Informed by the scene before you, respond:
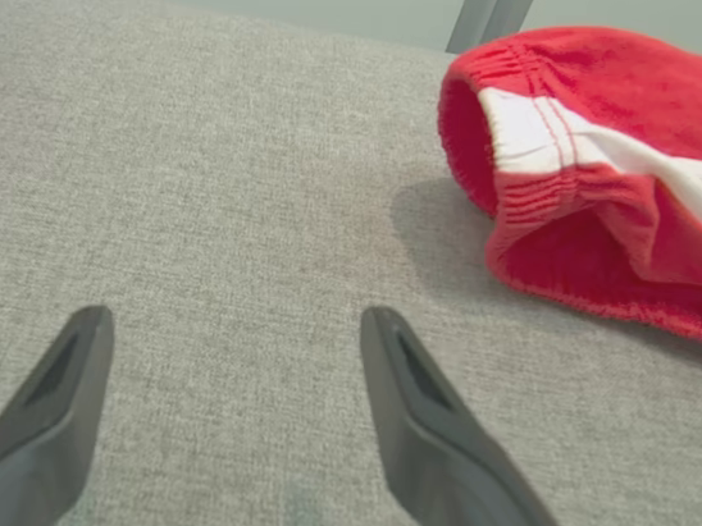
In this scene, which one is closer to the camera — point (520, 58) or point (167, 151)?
point (520, 58)

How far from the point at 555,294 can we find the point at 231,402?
0.101 m

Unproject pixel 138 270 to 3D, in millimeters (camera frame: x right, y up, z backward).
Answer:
(-58, -2, -165)

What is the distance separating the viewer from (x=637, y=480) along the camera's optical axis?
0.161 m

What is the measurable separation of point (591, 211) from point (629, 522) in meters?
0.081

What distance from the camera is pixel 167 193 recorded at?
0.627 ft

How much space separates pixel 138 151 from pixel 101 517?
127 millimetres

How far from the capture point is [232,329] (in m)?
0.159

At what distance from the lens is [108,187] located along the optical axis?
0.186m

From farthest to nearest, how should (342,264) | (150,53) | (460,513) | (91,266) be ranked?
(150,53)
(342,264)
(91,266)
(460,513)

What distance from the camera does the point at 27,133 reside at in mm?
196

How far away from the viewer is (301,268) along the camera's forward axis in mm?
182

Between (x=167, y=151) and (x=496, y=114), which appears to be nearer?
(x=496, y=114)

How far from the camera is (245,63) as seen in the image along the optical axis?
0.275 meters

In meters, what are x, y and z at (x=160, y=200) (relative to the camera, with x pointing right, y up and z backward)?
(-0.058, 0.020, -0.187)

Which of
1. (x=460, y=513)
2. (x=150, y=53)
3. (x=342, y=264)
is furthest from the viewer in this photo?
(x=150, y=53)

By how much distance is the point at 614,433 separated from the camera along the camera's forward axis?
0.170 metres

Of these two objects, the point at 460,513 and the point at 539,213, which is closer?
the point at 460,513

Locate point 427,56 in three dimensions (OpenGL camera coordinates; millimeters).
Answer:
(38, 108, -346)

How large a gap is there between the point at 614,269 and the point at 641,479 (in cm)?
5.9

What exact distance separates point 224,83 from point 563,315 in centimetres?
15.5

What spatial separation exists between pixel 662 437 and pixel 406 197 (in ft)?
0.333

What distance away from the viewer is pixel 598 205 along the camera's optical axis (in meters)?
0.169
